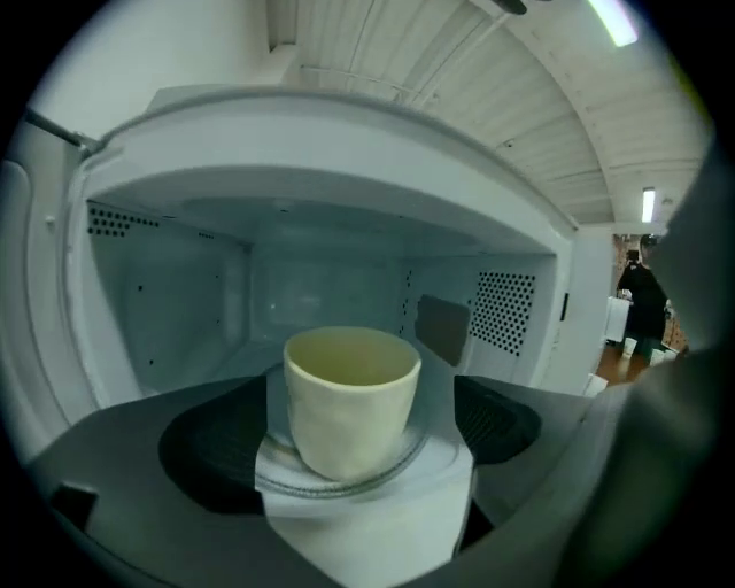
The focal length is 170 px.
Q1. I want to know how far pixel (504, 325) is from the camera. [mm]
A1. 127 mm

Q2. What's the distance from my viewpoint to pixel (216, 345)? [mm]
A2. 188 mm

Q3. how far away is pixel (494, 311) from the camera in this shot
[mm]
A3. 138 mm

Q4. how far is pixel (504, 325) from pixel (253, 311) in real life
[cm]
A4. 36 cm

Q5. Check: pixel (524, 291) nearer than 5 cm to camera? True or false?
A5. False

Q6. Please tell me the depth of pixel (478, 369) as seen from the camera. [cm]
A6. 15 cm

